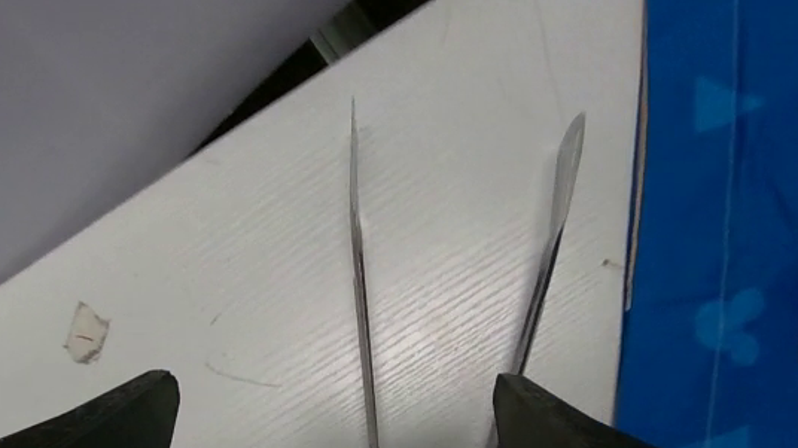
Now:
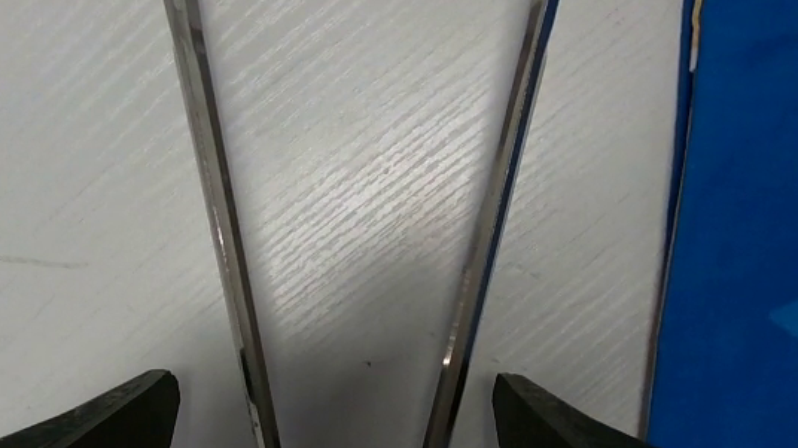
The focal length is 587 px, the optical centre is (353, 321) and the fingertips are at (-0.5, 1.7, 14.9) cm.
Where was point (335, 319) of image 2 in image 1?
[421, 430]
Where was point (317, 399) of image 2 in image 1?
out of view
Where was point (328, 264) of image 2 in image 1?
[419, 398]
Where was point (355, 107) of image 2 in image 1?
[441, 313]
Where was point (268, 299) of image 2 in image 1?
[384, 415]
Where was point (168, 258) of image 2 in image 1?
[329, 385]
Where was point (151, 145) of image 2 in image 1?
[326, 318]
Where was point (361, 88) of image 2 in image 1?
[446, 302]
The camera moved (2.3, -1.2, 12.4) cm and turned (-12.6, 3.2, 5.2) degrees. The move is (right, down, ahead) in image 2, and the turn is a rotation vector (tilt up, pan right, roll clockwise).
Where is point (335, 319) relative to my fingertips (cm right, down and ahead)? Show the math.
In image 1: (421, 430)
Lens distortion: small
Corrected for the turn = (421, 430) rotated by (12.6, -3.2, -5.2) degrees = (391, 295)
Parallax in x = 391 - 335 = 56 px
Pixels from centre = 391 - 353 = 38 px
Depth = (focal length * move right - pixels from centre * move ahead) / parallax = (587 * 2.3 - 38 * 12.4) / 56 = (1350.1 - 471.2) / 56 = 878.9 / 56 = 15.7 cm
Right of the camera = (x - centre x) * depth / focal length = (335 - 353) * 15.7 / 587 = -0.5 cm
Down from the camera = (y - centre y) * depth / focal length = (319 - 321) * 15.7 / 587 = -0.1 cm
Offset = (right, down, depth) - fingertips = (-0.5, -0.1, 15.7) - (-0.5, 1.7, 14.9) = (0.0, -1.8, 0.8) cm
Is that point where the fingertips would close? no
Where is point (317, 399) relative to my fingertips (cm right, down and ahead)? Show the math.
In image 1: out of view, so can't triangulate
Depth by eye ~ 16.5 cm
Right of the camera = (x - centre x) * depth / focal length = (317 - 353) * 16.5 / 587 = -1.0 cm
Down from the camera = (y - centre y) * depth / focal length = (399 - 321) * 16.5 / 587 = 2.2 cm
Offset = (right, down, depth) - fingertips = (-1.0, 2.2, 16.5) - (-0.5, 1.7, 14.9) = (-0.5, 0.5, 1.6) cm
Is that point where the fingertips would close? maybe
